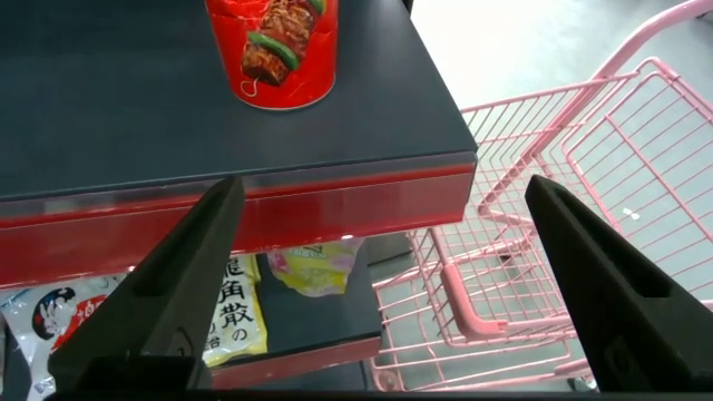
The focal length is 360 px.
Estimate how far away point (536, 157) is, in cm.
74.5
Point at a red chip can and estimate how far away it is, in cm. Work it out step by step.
Pixel: (275, 33)
Endpoints: (221, 55), (335, 55)
Apparent size = 335 - 221 = 114 px
True size ≈ 6.4 cm
Depth = focal length · true size / apparent size = 360 · 6.4 / 114 = 20.2 cm
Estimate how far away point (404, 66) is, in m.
0.26
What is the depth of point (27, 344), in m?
0.46
